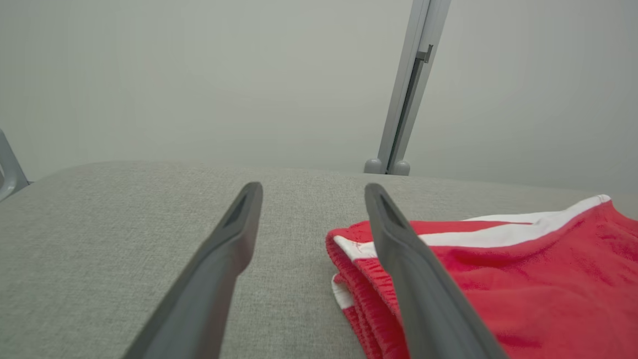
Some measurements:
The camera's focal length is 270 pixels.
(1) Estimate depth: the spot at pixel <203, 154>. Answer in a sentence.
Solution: I'd estimate 66.0 cm.
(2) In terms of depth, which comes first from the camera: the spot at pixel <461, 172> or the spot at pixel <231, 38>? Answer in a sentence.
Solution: That's the spot at pixel <231, 38>.
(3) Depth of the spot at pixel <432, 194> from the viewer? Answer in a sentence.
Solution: I'd say 31.7 cm.
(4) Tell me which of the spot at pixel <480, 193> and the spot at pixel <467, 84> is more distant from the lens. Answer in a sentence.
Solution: The spot at pixel <467, 84> is the farther one.
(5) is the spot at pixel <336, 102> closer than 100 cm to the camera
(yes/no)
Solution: Yes
